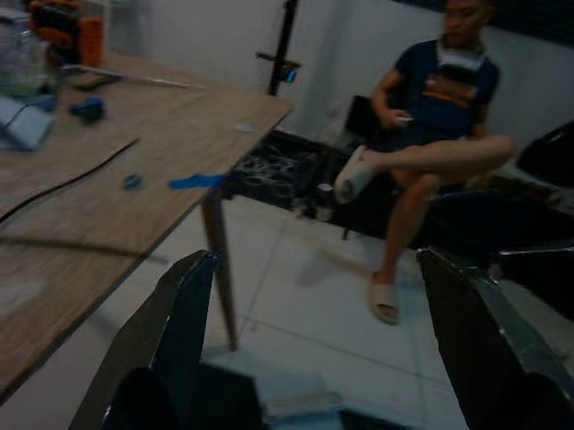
For this image, determine the depth of the spot at x=435, y=309.
9.8 cm
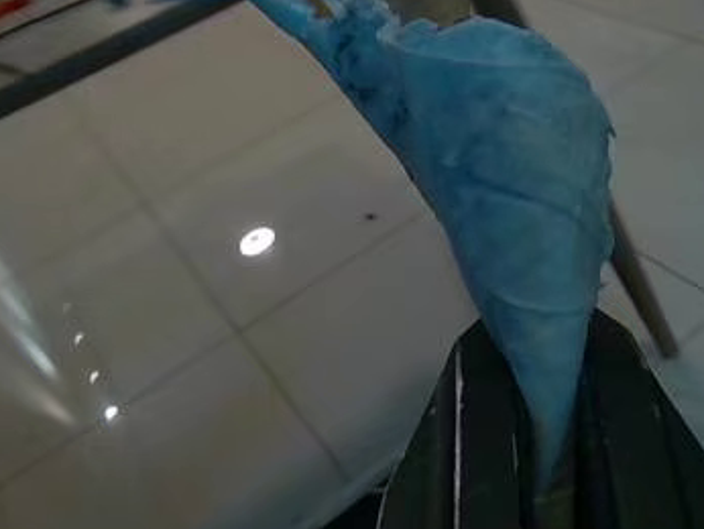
For this image, determine the depth of the spot at x=589, y=306.
8.3 cm
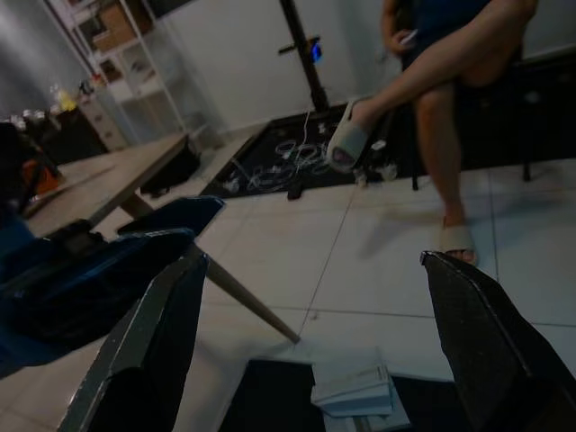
For this image, determine the depth of the spot at x=81, y=405.
6.1 cm
